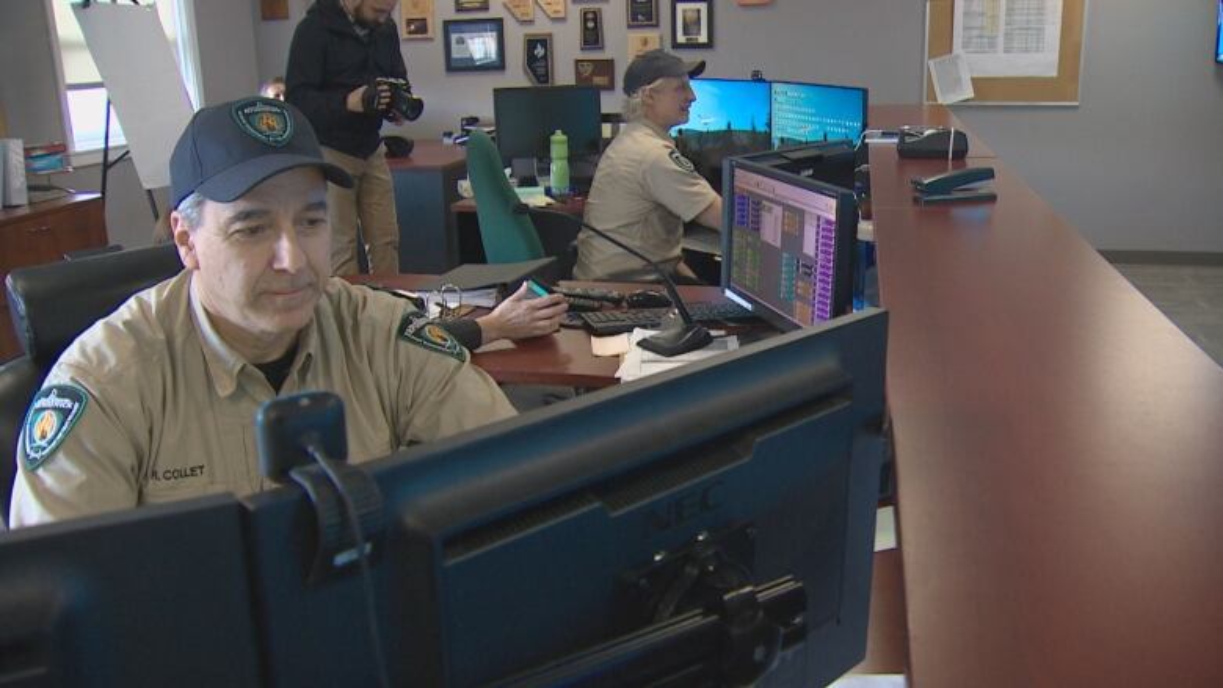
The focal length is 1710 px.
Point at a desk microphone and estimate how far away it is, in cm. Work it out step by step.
Location: (664, 337)
Edge pixels: (515, 204), (703, 347)
Size in the image = sqrt((703 - 515)**2 + (347 - 204)**2) = 236 px
Real size ~ 48.4 cm
Distance from the camera = focal length * real size / size in the image = 1710 * 48.4 / 236 = 350.7 cm
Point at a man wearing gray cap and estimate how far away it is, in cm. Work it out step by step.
Location: (235, 337)
Edge pixels: (10, 511), (348, 182)
Size in the image = sqrt((348 - 10)**2 + (511 - 182)**2) = 472 px
Real size ~ 71.6 cm
Distance from the camera = focal length * real size / size in the image = 1710 * 71.6 / 472 = 259.4 cm
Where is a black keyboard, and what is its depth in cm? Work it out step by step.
Location: (657, 315)
Edge pixels: (587, 323), (750, 311)
Size in the image = sqrt((750 - 587)**2 + (323 - 311)**2) = 163 px
Real size ~ 35.6 cm
Distance from the camera = focal length * real size / size in the image = 1710 * 35.6 / 163 = 373.5 cm
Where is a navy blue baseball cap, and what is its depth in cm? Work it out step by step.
Location: (243, 149)
Edge pixels: (170, 162), (317, 138)
Size in the image = sqrt((317 - 170)**2 + (162 - 138)**2) = 149 px
Real size ~ 22.3 cm
Distance from the camera = focal length * real size / size in the image = 1710 * 22.3 / 149 = 255.9 cm
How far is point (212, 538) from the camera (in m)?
1.712
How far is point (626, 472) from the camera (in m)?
1.859
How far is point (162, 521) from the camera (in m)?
1.702
